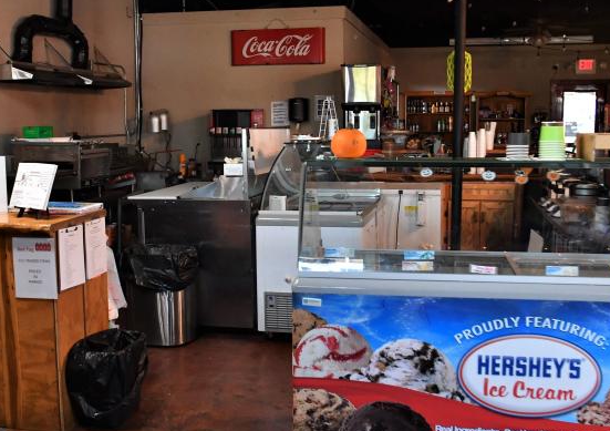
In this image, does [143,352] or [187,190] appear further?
[187,190]

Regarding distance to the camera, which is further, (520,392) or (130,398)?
(130,398)

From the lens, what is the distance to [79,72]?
667 centimetres

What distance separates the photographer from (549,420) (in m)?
2.76

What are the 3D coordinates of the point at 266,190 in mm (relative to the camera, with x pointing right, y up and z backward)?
(-290, 193, -4823)

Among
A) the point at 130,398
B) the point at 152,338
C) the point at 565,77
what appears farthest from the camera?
the point at 565,77

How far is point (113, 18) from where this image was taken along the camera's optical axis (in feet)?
27.5

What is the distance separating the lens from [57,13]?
707cm

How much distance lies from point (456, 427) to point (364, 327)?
57cm

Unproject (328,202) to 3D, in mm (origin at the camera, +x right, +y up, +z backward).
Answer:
(136, 83, -3880)

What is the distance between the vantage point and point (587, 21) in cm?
1303

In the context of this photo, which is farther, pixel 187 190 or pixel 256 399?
pixel 187 190

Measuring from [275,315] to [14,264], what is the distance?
1950 mm

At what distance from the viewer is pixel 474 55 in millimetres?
15454

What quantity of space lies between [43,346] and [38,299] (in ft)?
0.77

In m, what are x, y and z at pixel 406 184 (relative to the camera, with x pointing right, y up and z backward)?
(0.86, 0.27, -5.51)

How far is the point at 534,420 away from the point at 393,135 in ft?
21.6

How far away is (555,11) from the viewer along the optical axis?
11.7 meters

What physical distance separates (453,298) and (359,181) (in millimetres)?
1328

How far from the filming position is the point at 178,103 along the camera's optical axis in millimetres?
9131

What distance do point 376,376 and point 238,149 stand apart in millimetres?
5796

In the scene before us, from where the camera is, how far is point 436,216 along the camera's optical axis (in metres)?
5.14

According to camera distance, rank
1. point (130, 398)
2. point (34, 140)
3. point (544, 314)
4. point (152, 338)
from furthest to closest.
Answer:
1. point (34, 140)
2. point (152, 338)
3. point (130, 398)
4. point (544, 314)
